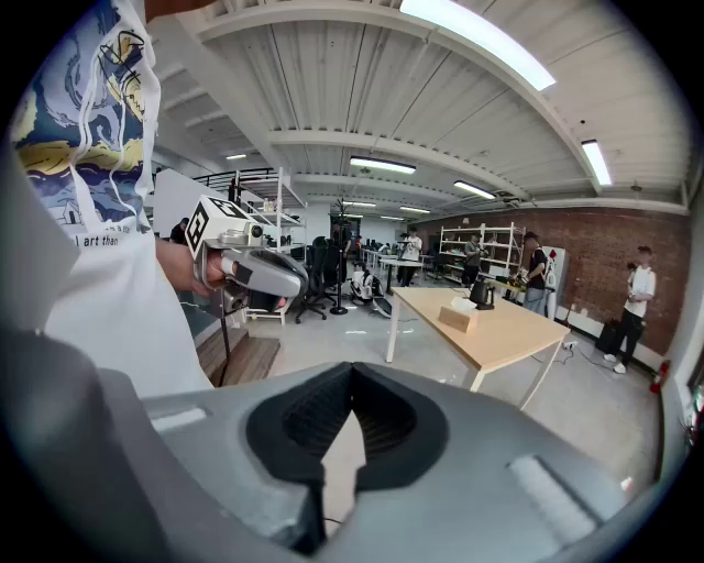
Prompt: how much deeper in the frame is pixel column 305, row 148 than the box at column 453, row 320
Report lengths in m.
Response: about 1.86 m

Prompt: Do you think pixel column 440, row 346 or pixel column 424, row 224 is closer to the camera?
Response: pixel column 440, row 346

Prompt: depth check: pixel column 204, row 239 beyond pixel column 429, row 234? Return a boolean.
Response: false

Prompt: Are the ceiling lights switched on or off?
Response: Switched on

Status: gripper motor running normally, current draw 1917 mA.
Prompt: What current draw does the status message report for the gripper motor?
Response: The status message reports a current draw of 1917 mA.

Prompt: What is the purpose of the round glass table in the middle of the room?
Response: The table is not round or made of glass; it has an angular, light wood-coloured top, and its purpose is not evident from the photo.

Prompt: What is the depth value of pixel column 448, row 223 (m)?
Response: about 5.57 m

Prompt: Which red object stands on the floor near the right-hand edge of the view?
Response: A red fire extinguisher stands on the floor near the right-hand edge.

